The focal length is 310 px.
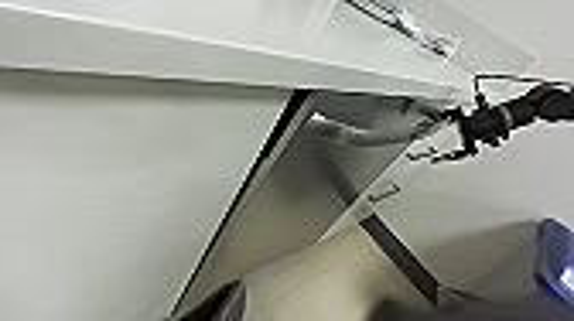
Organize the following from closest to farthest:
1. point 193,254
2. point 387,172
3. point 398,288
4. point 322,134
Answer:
point 322,134 < point 193,254 < point 387,172 < point 398,288

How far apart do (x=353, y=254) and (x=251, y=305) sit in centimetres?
60.7

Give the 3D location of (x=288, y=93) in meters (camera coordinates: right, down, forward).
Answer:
(0.002, -0.091, 0.423)

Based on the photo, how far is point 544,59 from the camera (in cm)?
107.0

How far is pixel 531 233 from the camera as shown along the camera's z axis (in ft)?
3.80

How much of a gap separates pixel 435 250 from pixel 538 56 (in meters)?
0.86

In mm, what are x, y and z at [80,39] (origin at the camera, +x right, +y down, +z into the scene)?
(-134, -79, 201)

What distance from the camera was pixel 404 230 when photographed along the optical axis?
147.9 centimetres

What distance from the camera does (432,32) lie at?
118.6 cm

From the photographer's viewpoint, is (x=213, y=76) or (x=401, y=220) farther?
(x=401, y=220)

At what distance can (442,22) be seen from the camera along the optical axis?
4.103 ft

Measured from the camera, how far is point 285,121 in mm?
464

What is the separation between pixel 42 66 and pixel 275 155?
1.100 ft

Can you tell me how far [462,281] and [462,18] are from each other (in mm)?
1088

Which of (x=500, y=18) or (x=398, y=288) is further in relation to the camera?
(x=398, y=288)

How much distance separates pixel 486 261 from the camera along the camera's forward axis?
1.27 meters

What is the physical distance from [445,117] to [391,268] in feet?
3.25

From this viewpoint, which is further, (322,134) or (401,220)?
(401,220)

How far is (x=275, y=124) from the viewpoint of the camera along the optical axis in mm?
455

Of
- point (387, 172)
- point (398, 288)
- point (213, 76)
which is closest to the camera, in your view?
point (213, 76)

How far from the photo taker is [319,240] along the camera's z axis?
1306 mm

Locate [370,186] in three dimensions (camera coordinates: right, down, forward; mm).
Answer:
(289, 88, 1073)

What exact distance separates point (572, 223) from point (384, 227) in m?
0.70
